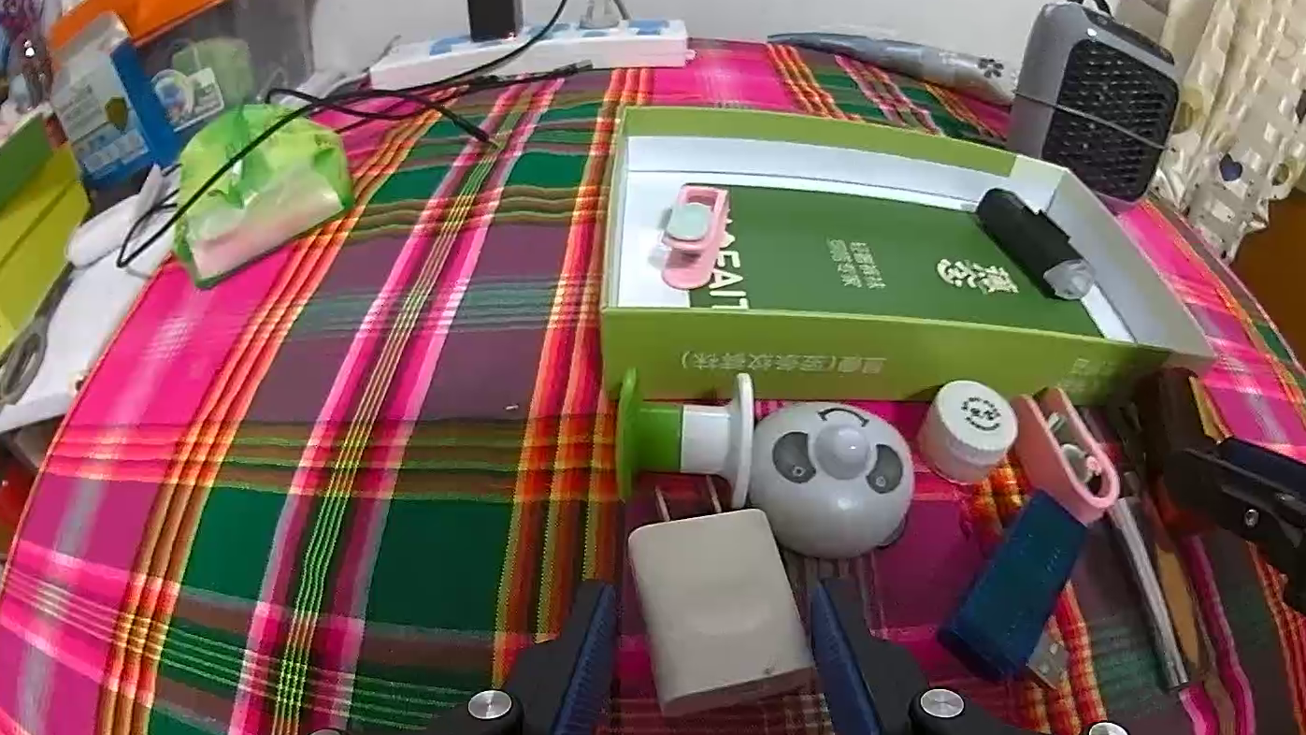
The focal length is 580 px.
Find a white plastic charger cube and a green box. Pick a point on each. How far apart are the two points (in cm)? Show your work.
White plastic charger cube: pixel (718, 604), depth ≈ 11.5 cm
Green box: pixel (884, 191), depth ≈ 25.7 cm
Difference in the image plane ≈ 17.9 cm
Depth difference = 25.7 − 11.5 = 14.2 cm
Distance = √(difference in the image plane² + depth difference²) = √(17.9² + 14.2²) = 22.8 cm
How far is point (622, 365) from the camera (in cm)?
15.4
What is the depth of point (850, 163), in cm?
24.9
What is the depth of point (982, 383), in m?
0.17
